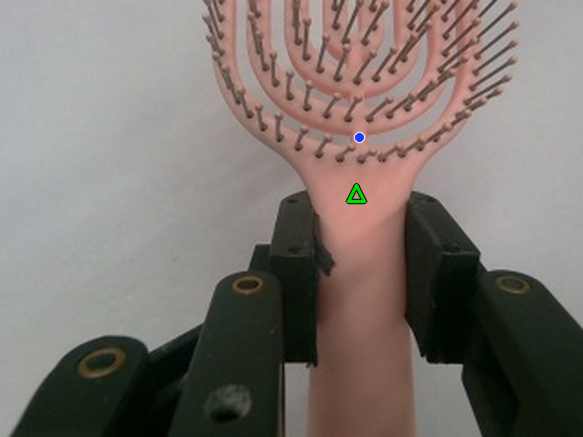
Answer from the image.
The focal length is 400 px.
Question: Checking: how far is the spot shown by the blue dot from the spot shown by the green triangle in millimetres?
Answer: Going straight from the spot shown by the blue dot to the spot shown by the green triangle covers 12 mm.

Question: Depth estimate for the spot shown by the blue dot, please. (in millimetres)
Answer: The scene depth at the spot shown by the blue dot is 85 mm.

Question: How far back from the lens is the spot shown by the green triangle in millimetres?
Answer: The estimated depth of the spot shown by the green triangle from the camera is 88 mm.

